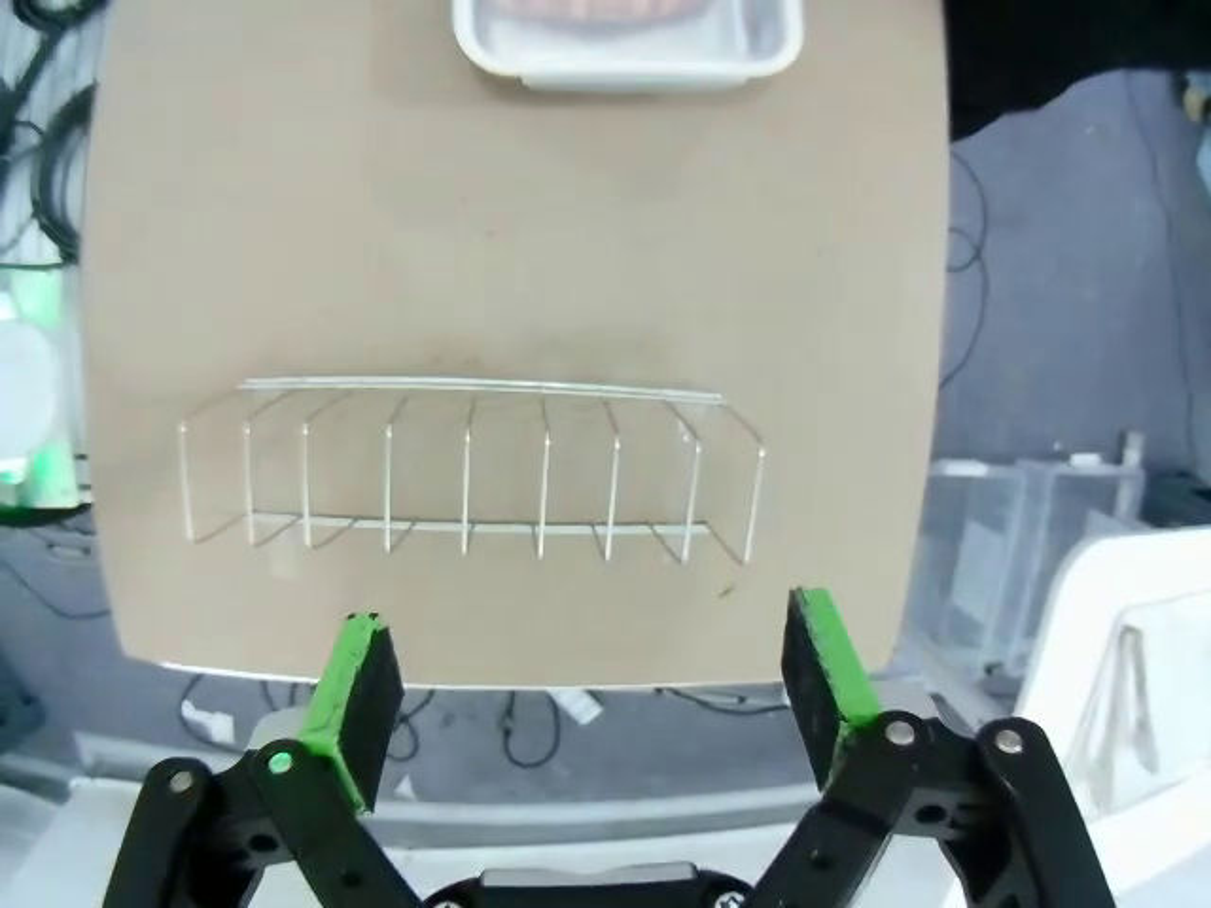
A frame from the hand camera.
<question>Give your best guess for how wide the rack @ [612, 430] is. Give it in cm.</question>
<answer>Something like 11.0 centimeters.</answer>
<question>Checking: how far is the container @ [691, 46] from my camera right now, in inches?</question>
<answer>Around 14.7 inches.</answer>
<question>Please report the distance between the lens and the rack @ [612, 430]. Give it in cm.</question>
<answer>Roughly 42.5 centimeters.</answer>
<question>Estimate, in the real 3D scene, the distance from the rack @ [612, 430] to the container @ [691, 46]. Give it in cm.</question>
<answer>Somewhere around 25.1 centimeters.</answer>
